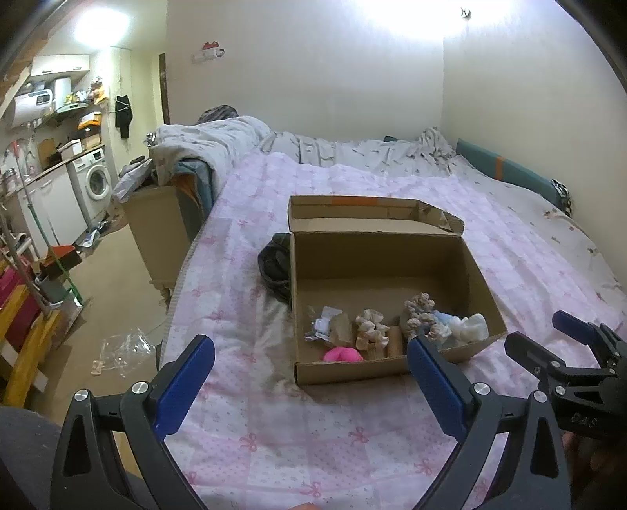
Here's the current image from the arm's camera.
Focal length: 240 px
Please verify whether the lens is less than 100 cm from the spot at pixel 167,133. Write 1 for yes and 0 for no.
1
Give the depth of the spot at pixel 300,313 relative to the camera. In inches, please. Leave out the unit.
14.4
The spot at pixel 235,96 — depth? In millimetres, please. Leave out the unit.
1307
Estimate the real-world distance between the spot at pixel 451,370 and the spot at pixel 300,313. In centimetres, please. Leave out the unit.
30.5
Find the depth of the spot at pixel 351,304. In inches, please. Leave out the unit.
15.0
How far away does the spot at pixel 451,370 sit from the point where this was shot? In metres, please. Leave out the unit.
0.072
